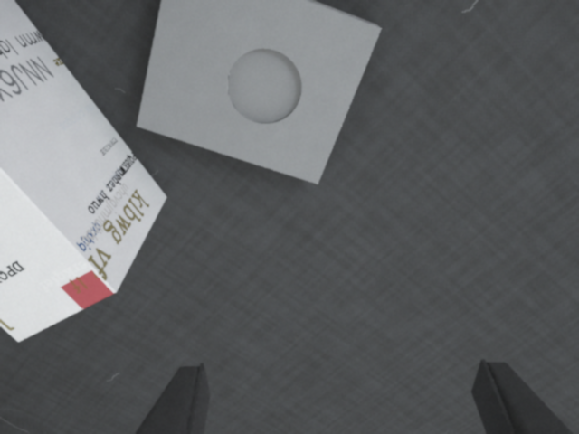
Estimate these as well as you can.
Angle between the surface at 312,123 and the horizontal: 0 deg
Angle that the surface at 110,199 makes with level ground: 90 deg
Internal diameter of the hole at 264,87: 1.6 inches
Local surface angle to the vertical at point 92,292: 90 deg
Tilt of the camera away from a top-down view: 29 deg
